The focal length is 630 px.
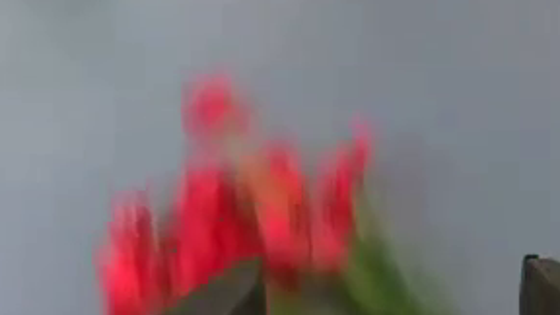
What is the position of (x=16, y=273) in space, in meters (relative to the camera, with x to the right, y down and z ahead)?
(-0.127, 0.057, 0.318)

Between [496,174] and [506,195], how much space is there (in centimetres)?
1.3

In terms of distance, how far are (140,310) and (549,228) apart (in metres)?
0.191

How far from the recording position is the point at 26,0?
0.467 metres

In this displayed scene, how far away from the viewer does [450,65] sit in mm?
361

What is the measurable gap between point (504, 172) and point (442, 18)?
0.124 meters

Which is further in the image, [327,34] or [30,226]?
[327,34]

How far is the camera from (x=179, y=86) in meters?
0.385

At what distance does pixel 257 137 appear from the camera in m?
0.350

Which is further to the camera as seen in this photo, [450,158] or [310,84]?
[310,84]

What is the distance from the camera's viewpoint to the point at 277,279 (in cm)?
28.5

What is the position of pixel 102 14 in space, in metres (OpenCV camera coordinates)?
(-0.119, -0.097, 0.443)

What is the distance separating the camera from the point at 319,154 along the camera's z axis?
13.19 inches

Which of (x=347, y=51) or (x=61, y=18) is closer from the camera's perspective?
(x=347, y=51)

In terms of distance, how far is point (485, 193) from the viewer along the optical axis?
303 millimetres

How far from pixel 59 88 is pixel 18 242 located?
111 millimetres

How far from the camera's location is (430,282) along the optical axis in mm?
278

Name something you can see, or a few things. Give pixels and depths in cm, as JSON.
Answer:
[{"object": "red sprigs", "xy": [245, 216], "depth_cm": 30.1}]
